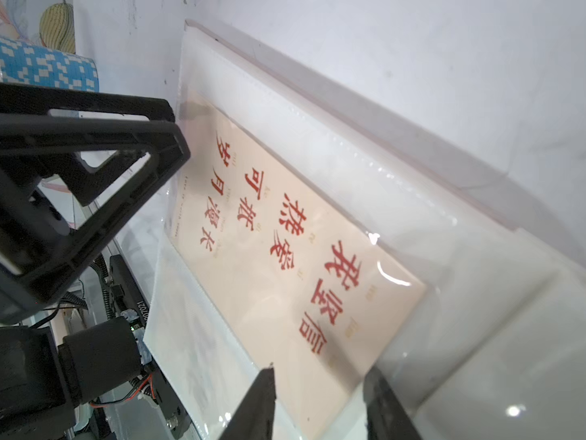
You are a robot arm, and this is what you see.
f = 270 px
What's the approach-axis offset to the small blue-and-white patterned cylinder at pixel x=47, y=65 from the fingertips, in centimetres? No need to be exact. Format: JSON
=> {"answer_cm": 21}
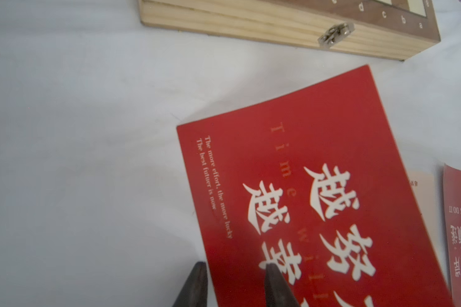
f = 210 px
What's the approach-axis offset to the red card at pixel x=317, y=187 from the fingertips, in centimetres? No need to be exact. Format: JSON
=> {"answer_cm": 1}
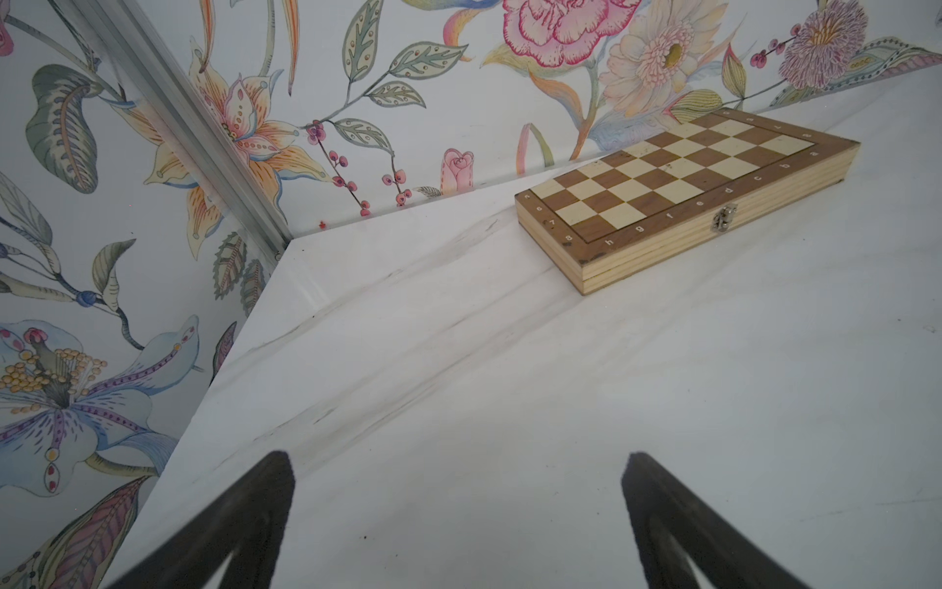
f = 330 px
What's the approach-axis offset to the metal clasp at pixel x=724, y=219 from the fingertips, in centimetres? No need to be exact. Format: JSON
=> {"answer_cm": 18}
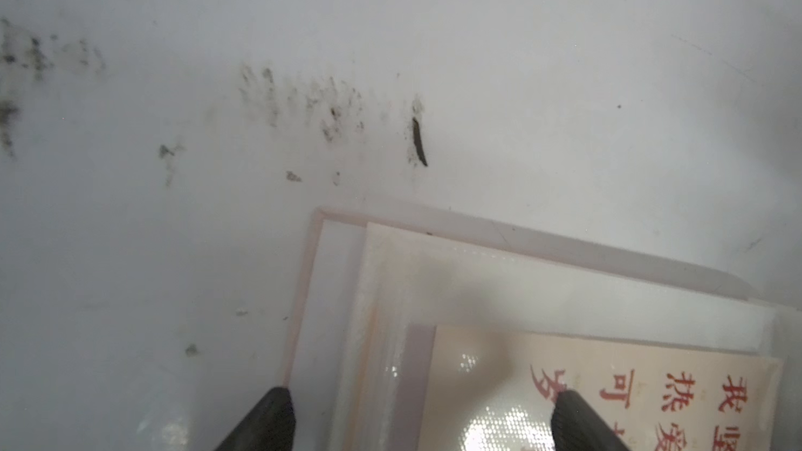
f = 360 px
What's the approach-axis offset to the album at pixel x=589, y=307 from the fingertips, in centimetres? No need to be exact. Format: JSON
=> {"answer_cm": 3}
